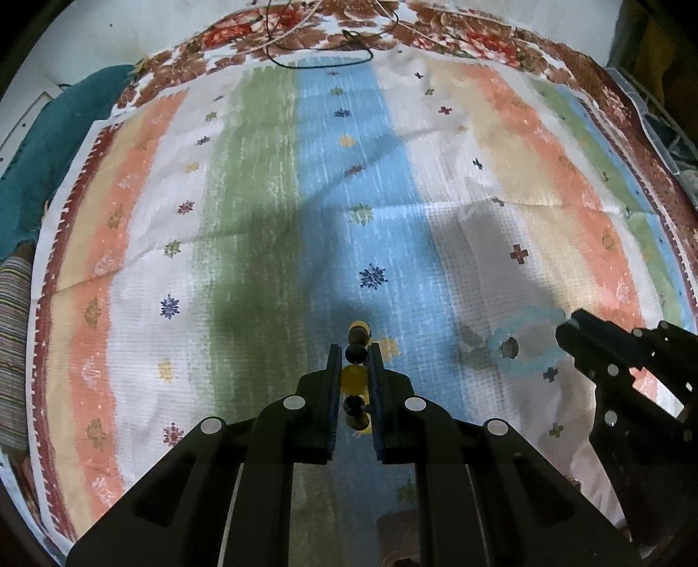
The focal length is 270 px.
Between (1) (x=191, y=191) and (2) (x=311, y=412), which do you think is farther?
(1) (x=191, y=191)

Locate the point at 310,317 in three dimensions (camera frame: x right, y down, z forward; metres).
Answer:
(-0.033, 0.023, 0.205)

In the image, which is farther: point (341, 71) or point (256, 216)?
point (341, 71)

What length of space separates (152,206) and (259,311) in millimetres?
204

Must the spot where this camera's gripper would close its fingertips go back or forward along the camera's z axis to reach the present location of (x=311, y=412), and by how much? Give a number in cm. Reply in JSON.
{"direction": "back", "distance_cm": 5.4}

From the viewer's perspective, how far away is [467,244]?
0.22 meters

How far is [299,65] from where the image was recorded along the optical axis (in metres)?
0.35

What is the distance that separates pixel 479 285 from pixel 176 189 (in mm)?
337

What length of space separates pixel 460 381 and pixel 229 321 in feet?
0.62

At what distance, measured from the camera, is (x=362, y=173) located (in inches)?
9.87

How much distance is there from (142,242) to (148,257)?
29mm

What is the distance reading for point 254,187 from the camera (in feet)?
0.81

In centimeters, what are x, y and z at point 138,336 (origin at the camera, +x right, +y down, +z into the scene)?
(-20.2, 4.6, 18.9)

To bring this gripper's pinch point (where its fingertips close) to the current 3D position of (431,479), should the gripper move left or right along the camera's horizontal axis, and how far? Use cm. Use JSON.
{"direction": "right", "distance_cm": 1.8}

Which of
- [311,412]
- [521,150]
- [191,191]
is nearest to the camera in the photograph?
[311,412]

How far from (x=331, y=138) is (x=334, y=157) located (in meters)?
0.04

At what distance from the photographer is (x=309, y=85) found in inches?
12.54

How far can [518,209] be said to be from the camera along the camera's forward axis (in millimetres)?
237

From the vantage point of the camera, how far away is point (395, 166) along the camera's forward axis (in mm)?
253

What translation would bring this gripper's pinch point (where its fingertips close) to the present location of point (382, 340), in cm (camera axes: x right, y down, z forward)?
(2.2, 0.5, 6.9)

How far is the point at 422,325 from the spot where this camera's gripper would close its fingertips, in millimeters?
89

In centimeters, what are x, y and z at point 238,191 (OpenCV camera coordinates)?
(-11.9, -9.9, 24.7)

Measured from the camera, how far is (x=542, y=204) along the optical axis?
0.24 m

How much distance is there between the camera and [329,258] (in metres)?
0.22

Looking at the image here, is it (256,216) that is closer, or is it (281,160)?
(256,216)

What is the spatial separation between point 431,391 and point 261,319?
143 millimetres

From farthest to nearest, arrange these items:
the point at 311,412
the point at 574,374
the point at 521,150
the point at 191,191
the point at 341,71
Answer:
the point at 341,71
the point at 521,150
the point at 191,191
the point at 574,374
the point at 311,412
